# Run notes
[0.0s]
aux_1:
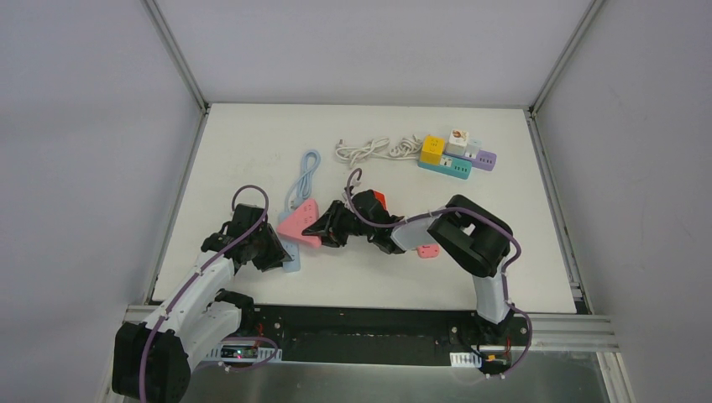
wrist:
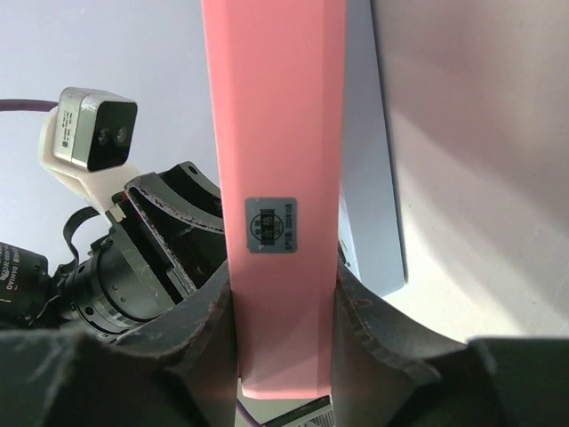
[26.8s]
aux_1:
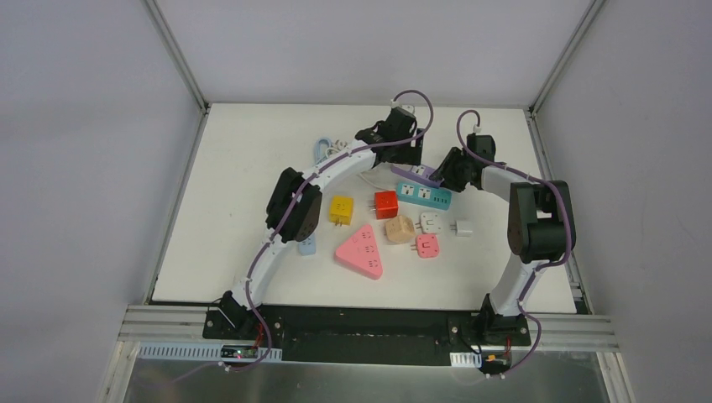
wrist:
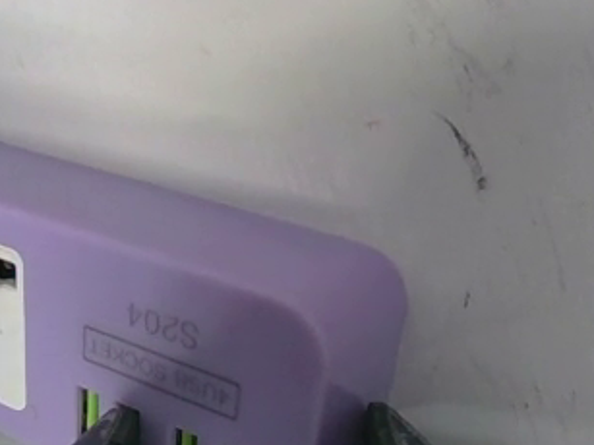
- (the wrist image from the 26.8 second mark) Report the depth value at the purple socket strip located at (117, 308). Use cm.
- approximately 13.5 centimetres
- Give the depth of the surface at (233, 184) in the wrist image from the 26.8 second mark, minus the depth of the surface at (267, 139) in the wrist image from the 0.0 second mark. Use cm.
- 6.6 centimetres
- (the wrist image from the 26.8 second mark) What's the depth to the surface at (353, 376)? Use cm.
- approximately 13.1 centimetres
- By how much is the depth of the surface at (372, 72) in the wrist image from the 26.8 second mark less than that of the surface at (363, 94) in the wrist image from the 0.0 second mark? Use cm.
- 3.3 centimetres
